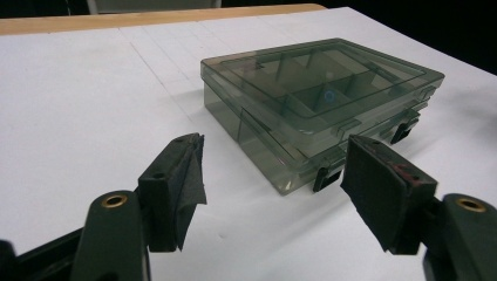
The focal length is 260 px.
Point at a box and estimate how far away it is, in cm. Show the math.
Location: (295, 96)
Edges: (226, 129), (428, 98)
Size in pixels = sqrt((428 - 226)**2 + (129 - 98)**2) = 204 px
True size ~ 19.8 cm
Depth = focal length * true size / size in pixels = 260 * 19.8 / 204 = 25.2 cm
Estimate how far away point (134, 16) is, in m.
0.423
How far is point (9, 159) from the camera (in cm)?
17.6
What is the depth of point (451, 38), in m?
0.593
